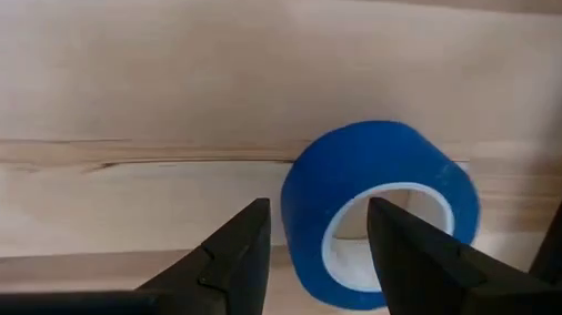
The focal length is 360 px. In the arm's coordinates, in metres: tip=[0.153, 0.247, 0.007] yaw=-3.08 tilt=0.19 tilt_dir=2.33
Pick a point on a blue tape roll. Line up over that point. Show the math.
Blue tape roll: pixel (373, 156)
Where the gripper would land: (324, 210)
Gap right in the image ≈ 0.016 m
Gap up in the image ≈ 0.014 m
Image right, in the arm's axes = (cos(yaw), sin(yaw)) = (cos(-3.08), sin(-3.08)) = (-0.998, -0.062)
Image up, in the arm's axes = (-sin(yaw), cos(yaw)) = (0.062, -0.998)
Move = gap right * image right + gap up * image up = 0.016 * (-0.998, -0.062) + 0.014 * (0.062, -0.998) = (-0.015, -0.015) m
Target = tip + move = (0.153, 0.247) + (-0.015, -0.015) = (0.138, 0.232) m
Length of the move = sqrt((-0.015)^2 + (-0.015)^2) = 0.021 m
Lined up already (within 0.02 m)? 0.021 >= 0.02, so no
